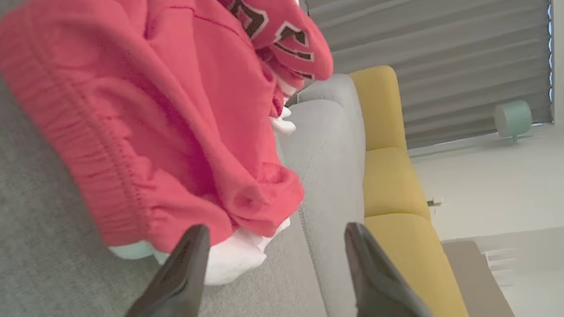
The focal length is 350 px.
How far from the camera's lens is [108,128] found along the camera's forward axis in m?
0.105

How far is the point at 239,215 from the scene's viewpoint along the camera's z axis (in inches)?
7.55

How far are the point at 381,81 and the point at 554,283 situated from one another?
177.9 cm

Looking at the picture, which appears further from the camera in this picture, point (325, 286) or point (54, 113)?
point (325, 286)

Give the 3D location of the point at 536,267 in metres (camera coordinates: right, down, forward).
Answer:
(1.424, 0.605, 1.864)

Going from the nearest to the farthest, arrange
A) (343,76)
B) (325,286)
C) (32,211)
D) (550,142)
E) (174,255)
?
(174,255) < (32,211) < (325,286) < (343,76) < (550,142)

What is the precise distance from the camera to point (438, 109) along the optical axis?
3.640 meters

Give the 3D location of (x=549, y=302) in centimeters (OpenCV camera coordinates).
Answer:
(135.0, 71.8, 164.9)

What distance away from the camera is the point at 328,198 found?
761mm

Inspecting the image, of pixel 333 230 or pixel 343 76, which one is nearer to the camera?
pixel 333 230

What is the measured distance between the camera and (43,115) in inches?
3.86

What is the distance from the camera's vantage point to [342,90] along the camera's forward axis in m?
1.899

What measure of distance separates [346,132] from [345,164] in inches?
12.37

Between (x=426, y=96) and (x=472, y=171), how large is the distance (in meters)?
1.100

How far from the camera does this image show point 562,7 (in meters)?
3.155

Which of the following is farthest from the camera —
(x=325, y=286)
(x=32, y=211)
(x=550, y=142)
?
(x=550, y=142)

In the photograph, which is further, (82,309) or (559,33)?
(559,33)

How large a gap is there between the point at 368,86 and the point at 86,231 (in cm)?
288.7

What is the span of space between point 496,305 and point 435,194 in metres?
1.238

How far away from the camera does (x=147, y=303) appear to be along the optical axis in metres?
0.073

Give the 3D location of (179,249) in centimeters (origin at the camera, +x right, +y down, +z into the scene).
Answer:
(-2.7, 2.5, 9.0)

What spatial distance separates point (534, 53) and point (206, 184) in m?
4.101

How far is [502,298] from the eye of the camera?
4.661ft
